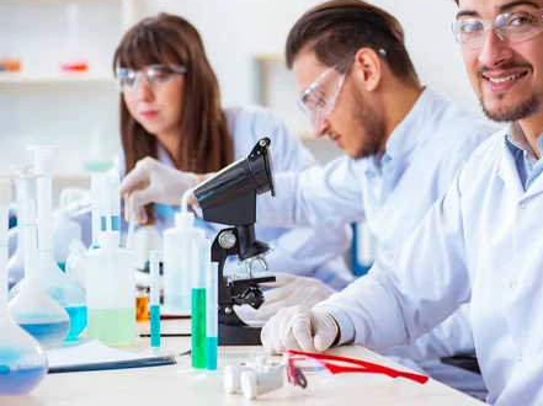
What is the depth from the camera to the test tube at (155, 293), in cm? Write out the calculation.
Edges: (154, 250), (155, 348)
Physical size across the view ≈ 10.9 cm
Apparent size = √((155 − 154)² + (348 − 250)²) = 98 px
Focal length ≈ 1470 px
Depth = focal length × physical size ÷ apparent size = 1470 × 10.9 ÷ 98 = 163.5 cm
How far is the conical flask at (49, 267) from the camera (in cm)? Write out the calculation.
Edges: (49, 146), (68, 343)
Physical size across the view ≈ 21.9 cm
Apparent size = √((68 − 49)² + (343 − 146)²) = 198 px
Depth = focal length × physical size ÷ apparent size = 1470 × 21.9 ÷ 198 = 162.6 cm
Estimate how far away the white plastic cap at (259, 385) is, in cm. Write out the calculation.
Edges: (240, 383), (283, 383)
Physical size across the view ≈ 4.1 cm
Apparent size = 283 − 240 = 43 px
Depth = focal length × physical size ÷ apparent size = 1470 × 4.1 ÷ 43 = 140.2 cm
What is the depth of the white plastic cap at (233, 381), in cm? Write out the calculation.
Edges: (232, 365), (232, 393)
Physical size across the view ≈ 2.8 cm
Apparent size = 393 − 365 = 28 px
Depth = focal length × physical size ÷ apparent size = 1470 × 2.8 ÷ 28 = 147.0 cm
